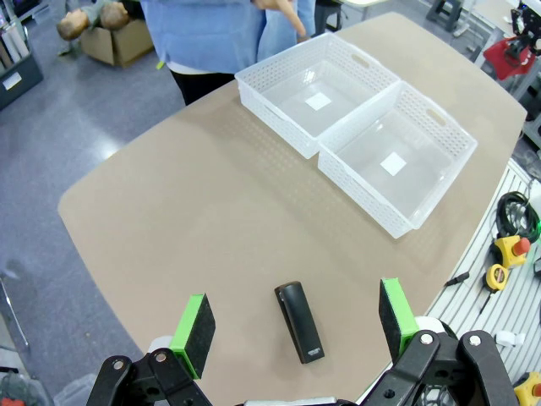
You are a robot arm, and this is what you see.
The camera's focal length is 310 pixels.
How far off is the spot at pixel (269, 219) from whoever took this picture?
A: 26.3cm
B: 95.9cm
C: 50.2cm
C

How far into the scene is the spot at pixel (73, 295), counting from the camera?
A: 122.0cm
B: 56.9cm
A

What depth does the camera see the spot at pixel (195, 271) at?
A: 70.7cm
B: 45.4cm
B

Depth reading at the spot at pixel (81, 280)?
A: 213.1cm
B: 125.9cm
B

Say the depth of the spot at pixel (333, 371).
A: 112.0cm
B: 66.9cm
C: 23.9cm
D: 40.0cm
D

